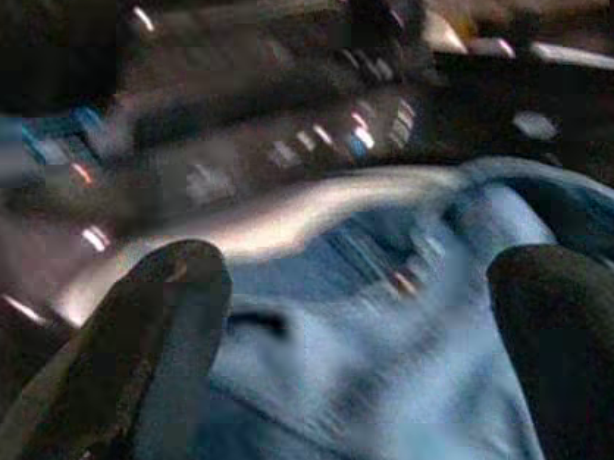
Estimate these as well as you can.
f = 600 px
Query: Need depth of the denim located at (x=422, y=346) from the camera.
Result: 23.9cm.
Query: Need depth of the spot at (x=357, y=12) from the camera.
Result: 55.2cm.
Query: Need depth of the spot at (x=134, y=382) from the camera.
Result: 6.5cm.
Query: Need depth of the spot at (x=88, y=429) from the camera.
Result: 6.2cm.
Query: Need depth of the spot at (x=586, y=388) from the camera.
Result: 7.5cm.
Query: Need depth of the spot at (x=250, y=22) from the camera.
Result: 49.6cm.
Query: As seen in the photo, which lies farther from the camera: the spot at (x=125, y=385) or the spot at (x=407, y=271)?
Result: The spot at (x=407, y=271).
